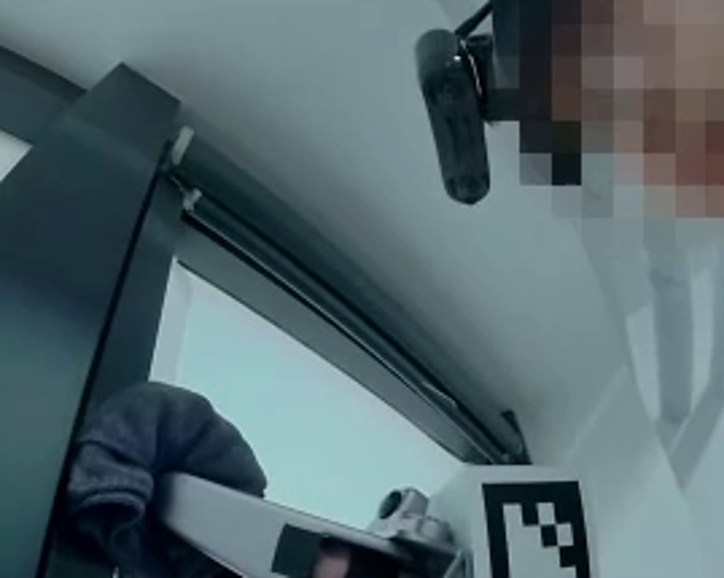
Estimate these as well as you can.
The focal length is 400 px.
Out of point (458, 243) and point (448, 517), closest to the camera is point (448, 517).
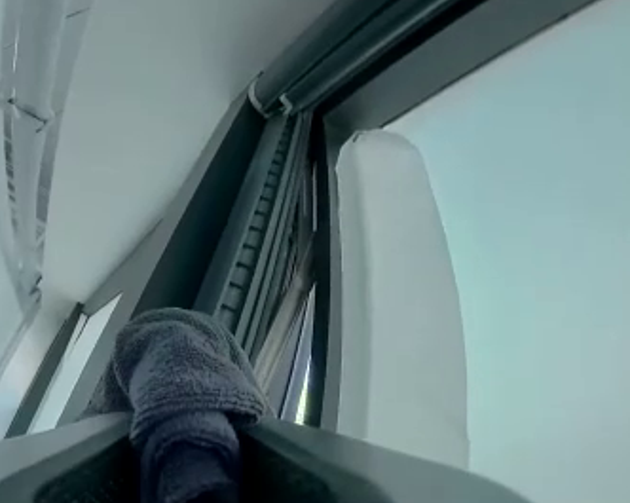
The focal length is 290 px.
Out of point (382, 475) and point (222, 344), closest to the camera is point (382, 475).
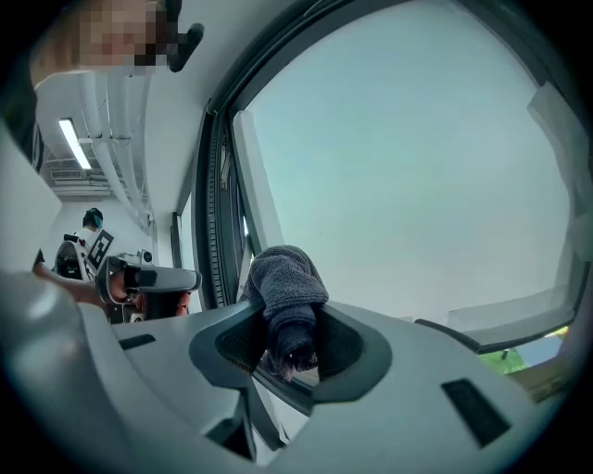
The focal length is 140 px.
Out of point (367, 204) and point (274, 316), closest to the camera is point (274, 316).
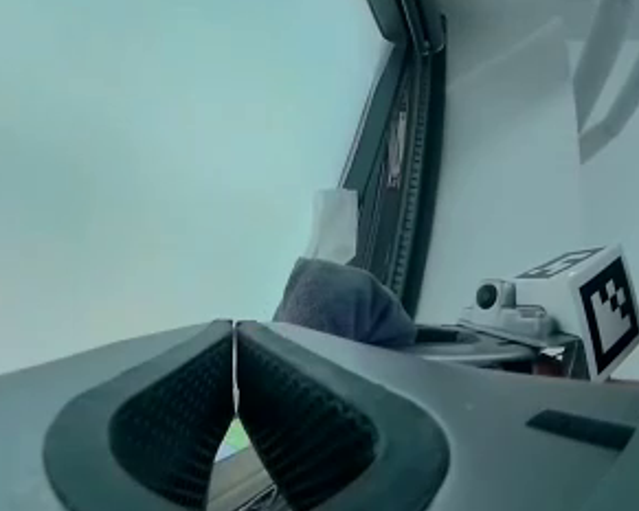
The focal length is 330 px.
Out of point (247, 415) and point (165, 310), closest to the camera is point (247, 415).
